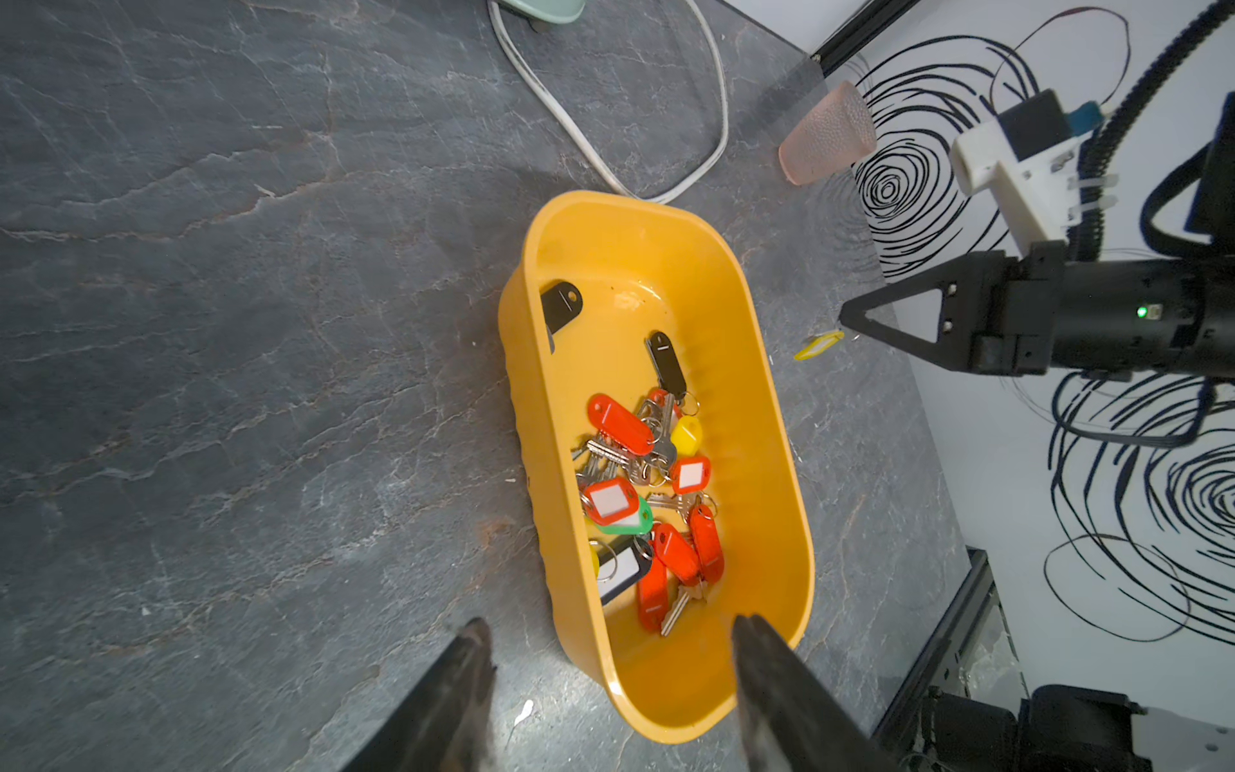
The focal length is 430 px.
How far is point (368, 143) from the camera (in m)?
0.221
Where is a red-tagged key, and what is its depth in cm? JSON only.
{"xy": [611, 416], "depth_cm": 26.9}
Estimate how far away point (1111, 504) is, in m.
0.520
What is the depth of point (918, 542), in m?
0.517
